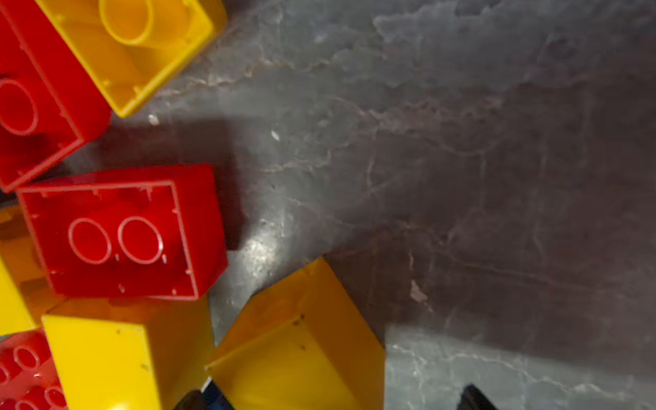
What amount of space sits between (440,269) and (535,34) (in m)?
0.063

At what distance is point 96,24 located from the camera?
0.084 metres

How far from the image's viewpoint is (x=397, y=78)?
0.095 m

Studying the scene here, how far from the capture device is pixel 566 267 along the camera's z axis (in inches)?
3.98

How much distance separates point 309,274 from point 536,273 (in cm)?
6.6

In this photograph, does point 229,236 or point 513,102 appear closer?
point 513,102

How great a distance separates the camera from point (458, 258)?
0.347 feet

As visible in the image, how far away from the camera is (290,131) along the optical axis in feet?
0.339

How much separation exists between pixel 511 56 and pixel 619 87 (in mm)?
27

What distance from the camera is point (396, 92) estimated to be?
3.76 inches

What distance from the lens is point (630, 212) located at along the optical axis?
94 millimetres

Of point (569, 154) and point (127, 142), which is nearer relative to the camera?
point (569, 154)

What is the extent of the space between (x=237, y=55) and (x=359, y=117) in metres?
0.038

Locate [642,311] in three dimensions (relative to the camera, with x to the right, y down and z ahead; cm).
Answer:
(9.0, 2.9, 10.1)

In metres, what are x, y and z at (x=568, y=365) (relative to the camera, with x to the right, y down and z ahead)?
(0.075, 0.047, 0.109)

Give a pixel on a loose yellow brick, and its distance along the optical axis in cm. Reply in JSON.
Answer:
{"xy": [299, 367], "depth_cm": 8.9}

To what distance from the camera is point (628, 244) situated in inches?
3.80

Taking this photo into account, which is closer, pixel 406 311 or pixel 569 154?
pixel 569 154
